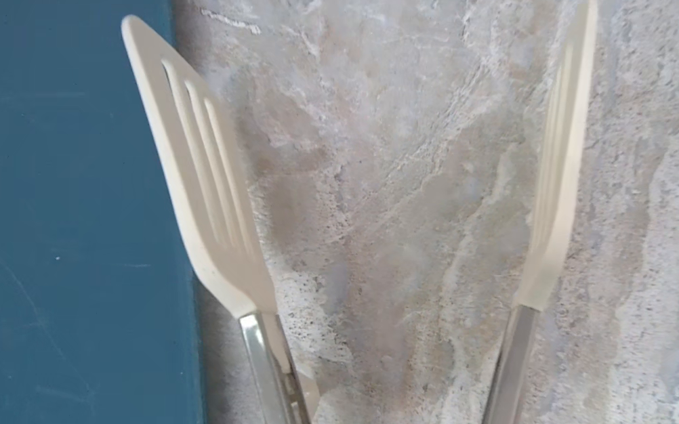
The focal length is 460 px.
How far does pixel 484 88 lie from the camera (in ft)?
0.644

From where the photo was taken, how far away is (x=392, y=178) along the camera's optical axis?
191mm

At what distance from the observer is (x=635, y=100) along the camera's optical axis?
18.4 centimetres

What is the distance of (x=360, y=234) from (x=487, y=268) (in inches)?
2.07

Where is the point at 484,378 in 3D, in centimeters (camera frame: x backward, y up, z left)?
(-16.1, -6.0, -5.6)

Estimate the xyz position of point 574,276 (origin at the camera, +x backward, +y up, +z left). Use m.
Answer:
(-0.167, -0.024, -0.094)

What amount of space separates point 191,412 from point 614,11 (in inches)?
9.19

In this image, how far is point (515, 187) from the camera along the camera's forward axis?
181 mm

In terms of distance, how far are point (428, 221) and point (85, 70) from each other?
0.152 metres

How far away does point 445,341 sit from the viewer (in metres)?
0.168

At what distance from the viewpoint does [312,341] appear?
0.581 feet

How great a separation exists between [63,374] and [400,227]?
13.5cm

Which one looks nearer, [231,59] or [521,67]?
[521,67]

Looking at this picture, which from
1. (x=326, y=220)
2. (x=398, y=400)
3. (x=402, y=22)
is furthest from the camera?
(x=402, y=22)

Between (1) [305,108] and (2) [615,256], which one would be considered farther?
(1) [305,108]

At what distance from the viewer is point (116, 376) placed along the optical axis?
0.181 metres

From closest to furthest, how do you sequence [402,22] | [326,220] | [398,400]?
[398,400] → [326,220] → [402,22]

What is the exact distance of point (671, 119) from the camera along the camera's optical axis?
0.587 feet

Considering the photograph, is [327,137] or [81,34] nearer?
[327,137]

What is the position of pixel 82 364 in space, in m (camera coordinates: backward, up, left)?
(-0.185, -0.055, 0.093)

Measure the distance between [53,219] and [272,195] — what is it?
8.4 cm

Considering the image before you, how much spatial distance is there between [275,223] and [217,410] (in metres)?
0.071

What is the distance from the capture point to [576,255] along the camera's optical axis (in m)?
0.169
